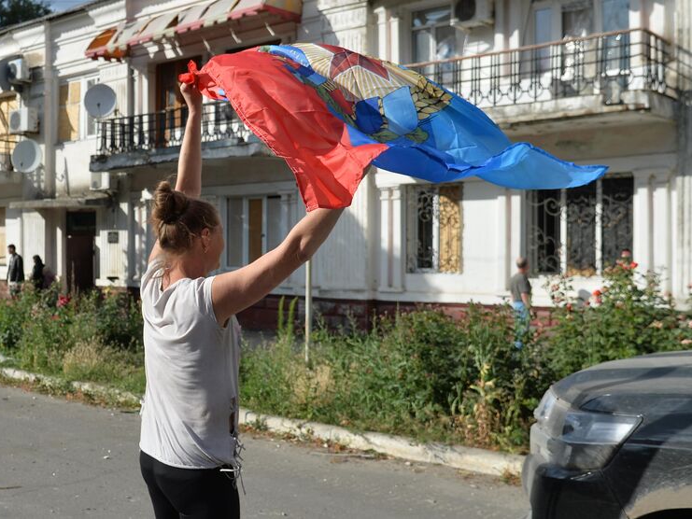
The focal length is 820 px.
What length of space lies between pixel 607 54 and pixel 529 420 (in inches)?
368

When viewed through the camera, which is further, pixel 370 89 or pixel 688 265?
pixel 688 265

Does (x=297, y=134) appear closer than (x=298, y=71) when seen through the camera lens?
Yes

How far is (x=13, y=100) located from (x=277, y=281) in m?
26.4

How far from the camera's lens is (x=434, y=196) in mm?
16945

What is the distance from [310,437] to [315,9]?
41.6 ft

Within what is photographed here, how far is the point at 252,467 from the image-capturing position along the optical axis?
720 cm

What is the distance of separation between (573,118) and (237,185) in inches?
351

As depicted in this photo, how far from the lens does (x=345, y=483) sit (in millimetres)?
6695

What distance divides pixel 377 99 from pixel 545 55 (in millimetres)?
12501

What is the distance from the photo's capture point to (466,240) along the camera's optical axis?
53.8ft

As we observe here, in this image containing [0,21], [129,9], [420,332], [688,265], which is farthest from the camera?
[0,21]

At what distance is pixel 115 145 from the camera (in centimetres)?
2178

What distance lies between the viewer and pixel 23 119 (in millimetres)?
24810

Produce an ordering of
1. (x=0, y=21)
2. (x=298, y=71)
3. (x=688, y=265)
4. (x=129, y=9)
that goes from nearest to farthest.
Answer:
(x=298, y=71) < (x=688, y=265) < (x=129, y=9) < (x=0, y=21)

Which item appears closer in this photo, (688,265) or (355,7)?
(688,265)

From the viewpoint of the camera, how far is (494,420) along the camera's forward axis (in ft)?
24.1

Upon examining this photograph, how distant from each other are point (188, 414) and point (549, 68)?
13509mm

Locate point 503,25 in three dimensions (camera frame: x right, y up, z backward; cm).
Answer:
(303, 449, -1580)

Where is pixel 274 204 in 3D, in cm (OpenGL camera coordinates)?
(-172, 131, -1973)

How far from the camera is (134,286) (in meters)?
22.4

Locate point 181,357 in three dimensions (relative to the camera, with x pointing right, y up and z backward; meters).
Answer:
(-0.57, -0.34, -2.85)

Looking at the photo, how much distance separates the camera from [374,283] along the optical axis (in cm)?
1776
